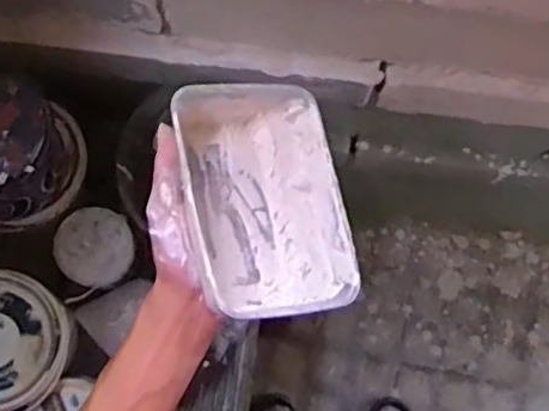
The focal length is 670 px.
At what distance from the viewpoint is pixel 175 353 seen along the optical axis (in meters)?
0.477

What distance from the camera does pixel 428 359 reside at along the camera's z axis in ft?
5.060

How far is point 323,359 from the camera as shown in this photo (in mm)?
1548

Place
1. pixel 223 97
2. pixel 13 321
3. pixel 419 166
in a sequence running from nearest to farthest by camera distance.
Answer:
pixel 223 97 < pixel 13 321 < pixel 419 166

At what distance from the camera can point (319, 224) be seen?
50.3cm

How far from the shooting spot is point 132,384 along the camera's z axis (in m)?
0.471

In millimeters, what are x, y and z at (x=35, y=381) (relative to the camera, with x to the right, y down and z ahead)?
(-298, 220, 827)

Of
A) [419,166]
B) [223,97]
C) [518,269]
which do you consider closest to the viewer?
[223,97]

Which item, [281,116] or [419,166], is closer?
[281,116]

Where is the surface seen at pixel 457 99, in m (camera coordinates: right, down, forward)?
(0.238, -0.138, 0.873)

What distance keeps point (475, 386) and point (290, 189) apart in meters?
1.219

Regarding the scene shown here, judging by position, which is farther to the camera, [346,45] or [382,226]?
[382,226]

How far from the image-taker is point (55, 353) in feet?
2.769

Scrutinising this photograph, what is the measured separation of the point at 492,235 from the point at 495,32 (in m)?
0.908

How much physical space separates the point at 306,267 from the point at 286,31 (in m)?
0.489

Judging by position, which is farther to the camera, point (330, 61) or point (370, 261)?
point (370, 261)

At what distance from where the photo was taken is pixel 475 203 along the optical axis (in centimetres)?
168.3

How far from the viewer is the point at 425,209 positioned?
1742mm

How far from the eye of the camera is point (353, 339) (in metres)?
1.550

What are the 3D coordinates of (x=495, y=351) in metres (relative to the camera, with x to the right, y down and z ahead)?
(0.516, 0.342, 1.569)

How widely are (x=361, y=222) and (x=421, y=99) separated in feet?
2.321

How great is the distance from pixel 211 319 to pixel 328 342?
111.2cm

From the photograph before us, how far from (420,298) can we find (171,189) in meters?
1.212
